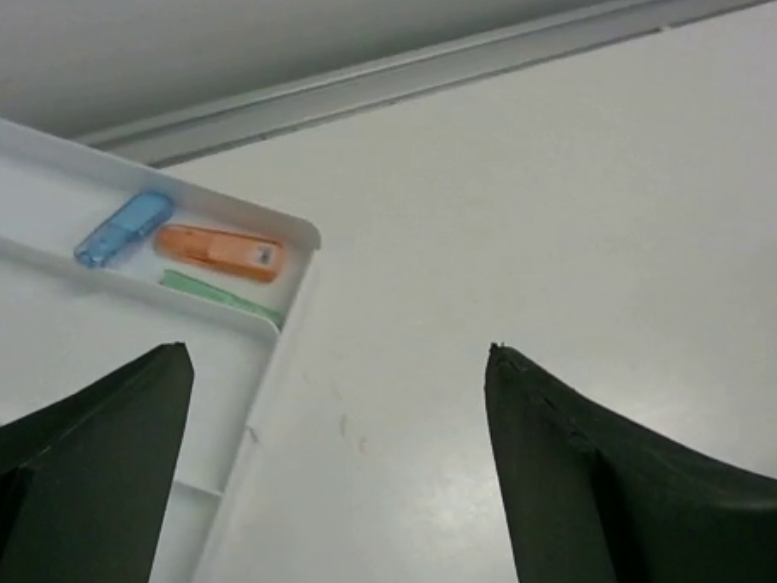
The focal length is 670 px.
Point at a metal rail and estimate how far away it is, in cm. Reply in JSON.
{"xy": [493, 47], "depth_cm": 57.0}
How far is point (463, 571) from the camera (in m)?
0.392
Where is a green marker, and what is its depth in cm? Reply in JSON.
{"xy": [198, 288], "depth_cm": 43.3}
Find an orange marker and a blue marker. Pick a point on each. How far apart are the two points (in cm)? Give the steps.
Orange marker: at (220, 252), depth ≈ 44.4 cm
Blue marker: at (124, 227), depth ≈ 43.9 cm
Offset across the image ≈ 6.4 cm
Depth offset = 44.4 - 43.9 = 0.5 cm
Straight-line distance = √(offset across the image² + depth offset²) = √(6.4² + 0.5²) = 6.4 cm
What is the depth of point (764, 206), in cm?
50.8
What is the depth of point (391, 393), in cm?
43.0
